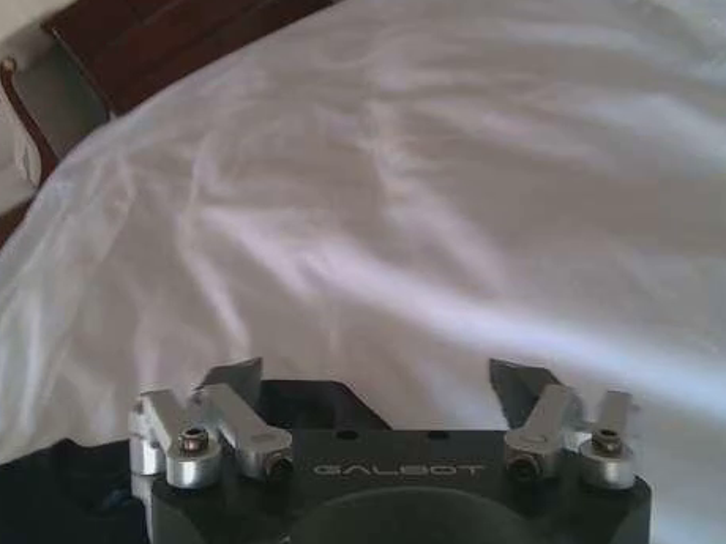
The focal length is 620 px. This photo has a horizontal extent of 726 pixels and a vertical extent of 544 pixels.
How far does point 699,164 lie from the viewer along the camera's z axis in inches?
15.33

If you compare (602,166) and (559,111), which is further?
(559,111)

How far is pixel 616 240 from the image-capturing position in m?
0.369

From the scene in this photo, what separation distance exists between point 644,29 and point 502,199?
25.4cm

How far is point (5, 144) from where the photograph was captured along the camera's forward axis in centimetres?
323.8

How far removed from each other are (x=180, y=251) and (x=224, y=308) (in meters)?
0.169

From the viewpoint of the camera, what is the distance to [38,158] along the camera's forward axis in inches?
104.88

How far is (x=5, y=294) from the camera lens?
35.65 inches

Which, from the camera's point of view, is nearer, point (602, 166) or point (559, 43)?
point (602, 166)

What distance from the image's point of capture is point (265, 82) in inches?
38.92

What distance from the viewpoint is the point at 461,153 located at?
517mm

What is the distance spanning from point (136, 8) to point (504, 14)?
2320 mm

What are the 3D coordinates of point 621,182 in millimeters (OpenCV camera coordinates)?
(169, -59, 407)

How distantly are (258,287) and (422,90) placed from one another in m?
0.283

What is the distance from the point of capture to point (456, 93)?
2.001ft

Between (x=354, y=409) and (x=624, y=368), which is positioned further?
(x=354, y=409)

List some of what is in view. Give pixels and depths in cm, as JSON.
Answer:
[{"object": "T-shirt", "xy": [10, 532], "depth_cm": 44.7}]

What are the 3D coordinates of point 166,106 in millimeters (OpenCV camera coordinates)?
(-396, -335, 1219)
